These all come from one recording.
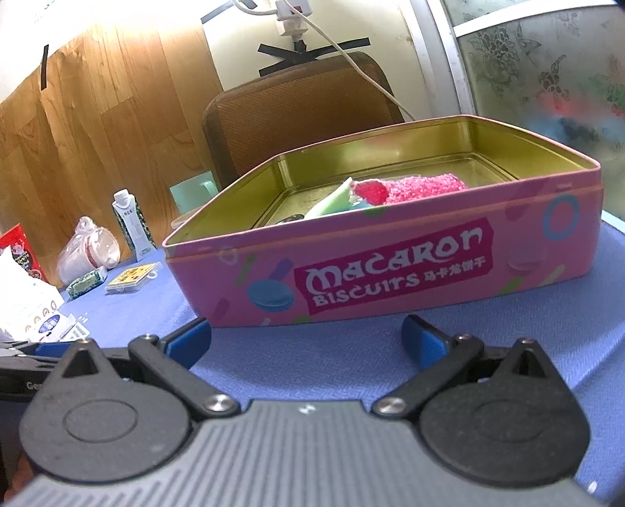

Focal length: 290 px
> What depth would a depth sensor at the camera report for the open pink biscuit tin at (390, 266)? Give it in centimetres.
Depth: 14.3cm.
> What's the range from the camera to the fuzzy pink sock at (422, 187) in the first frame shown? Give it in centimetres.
I'd say 16.2cm.
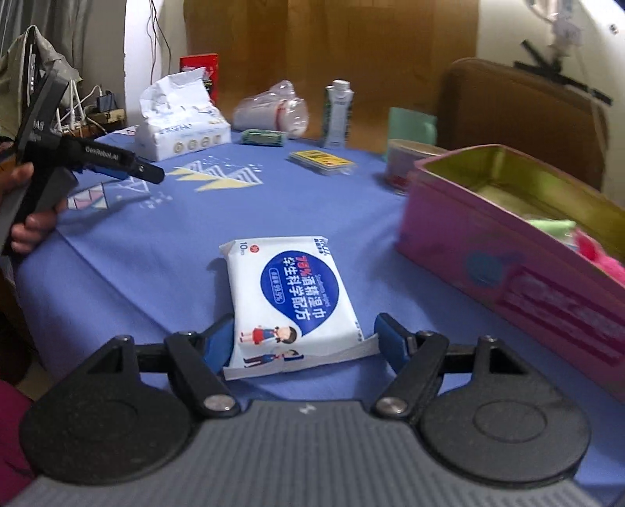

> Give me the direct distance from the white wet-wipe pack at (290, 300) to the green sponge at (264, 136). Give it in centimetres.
39.8cm or so.
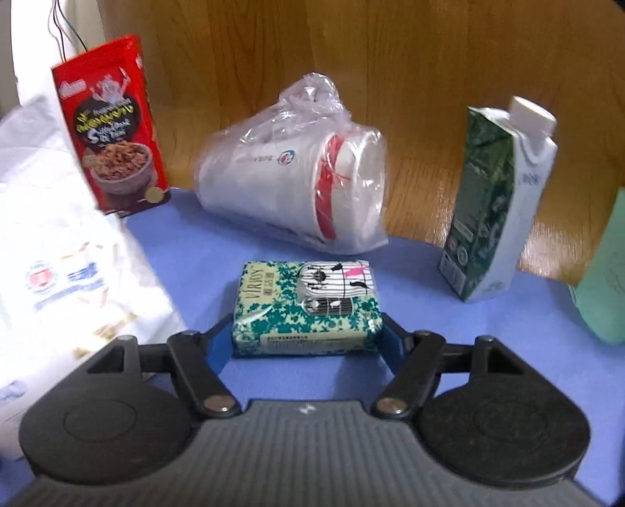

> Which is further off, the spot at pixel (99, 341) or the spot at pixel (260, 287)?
The farther one is the spot at pixel (260, 287).
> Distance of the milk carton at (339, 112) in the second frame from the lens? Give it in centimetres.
Close to 47.1cm.
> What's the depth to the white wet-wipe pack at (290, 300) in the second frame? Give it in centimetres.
About 13.2cm from the camera.
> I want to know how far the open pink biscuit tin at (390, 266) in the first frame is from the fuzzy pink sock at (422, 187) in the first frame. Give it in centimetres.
Around 5.6cm.
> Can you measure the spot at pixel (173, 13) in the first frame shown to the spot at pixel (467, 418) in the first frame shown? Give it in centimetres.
Estimated: 67.5cm.
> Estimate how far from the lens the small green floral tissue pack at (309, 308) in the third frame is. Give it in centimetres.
It's 12.8cm away.
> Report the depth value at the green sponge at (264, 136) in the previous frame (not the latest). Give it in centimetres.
Its depth is about 46.5cm.
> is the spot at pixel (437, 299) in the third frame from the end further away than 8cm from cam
yes
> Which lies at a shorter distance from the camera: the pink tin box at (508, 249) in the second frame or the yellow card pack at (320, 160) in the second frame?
Looks like the pink tin box.
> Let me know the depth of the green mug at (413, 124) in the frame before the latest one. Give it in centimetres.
About 41.0cm.
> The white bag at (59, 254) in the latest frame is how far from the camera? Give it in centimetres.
I'd say 9.5cm.
